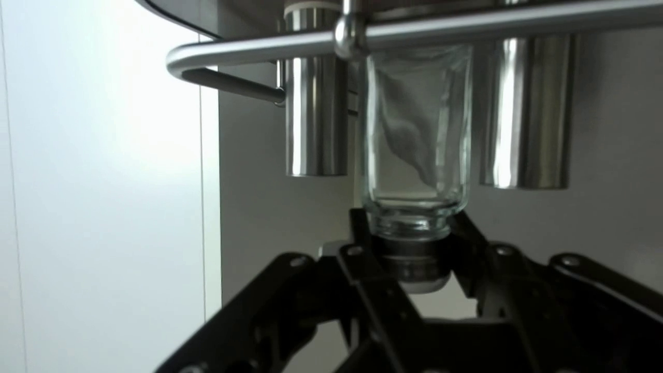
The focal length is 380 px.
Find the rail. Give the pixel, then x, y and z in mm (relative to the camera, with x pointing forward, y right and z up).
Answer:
[466, 26], at (111, 39, 47)

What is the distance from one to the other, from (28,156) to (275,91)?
0.364 meters

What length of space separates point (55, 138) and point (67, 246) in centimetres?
12.1

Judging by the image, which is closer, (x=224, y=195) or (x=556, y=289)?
(x=556, y=289)

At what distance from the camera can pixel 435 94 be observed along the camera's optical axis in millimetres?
141

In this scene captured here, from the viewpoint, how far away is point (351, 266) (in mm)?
116

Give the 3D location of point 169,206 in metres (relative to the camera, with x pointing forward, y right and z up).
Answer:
(0.351, -0.152, -0.017)

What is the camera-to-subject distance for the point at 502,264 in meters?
0.113

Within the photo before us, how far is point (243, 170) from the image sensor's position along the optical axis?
1.148 ft

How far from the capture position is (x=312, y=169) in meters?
0.182

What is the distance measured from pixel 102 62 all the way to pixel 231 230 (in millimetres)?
215

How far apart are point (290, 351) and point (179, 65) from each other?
124 mm

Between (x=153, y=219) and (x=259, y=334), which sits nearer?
(x=259, y=334)

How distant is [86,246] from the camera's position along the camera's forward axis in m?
0.408

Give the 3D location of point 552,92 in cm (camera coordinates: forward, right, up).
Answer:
(13.0, 7.5, 3.3)

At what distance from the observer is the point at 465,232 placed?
141mm

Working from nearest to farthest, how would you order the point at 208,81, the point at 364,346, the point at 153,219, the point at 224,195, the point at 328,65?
the point at 364,346 < the point at 328,65 < the point at 208,81 < the point at 224,195 < the point at 153,219

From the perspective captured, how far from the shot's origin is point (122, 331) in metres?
0.394
